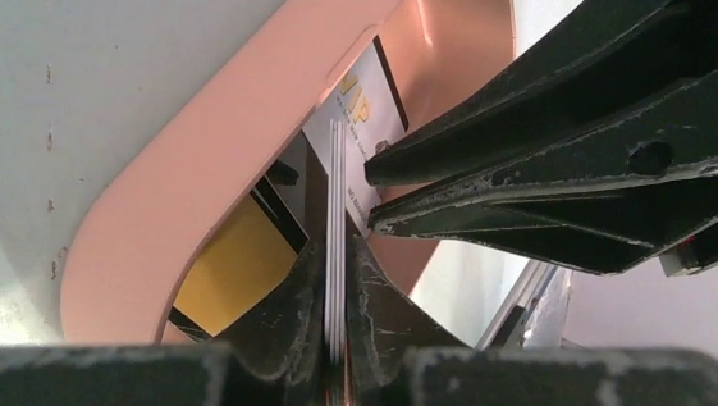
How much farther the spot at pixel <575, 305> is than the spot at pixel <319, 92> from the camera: 64 centimeters.
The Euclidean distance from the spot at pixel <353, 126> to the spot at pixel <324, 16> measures 5 centimeters.
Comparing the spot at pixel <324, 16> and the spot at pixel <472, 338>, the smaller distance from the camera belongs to the spot at pixel <324, 16>.
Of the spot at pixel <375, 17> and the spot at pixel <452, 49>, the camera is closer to the spot at pixel <375, 17>.
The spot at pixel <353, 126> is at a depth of 20 centimeters.
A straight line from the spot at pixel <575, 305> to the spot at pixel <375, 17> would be 72 centimeters long.
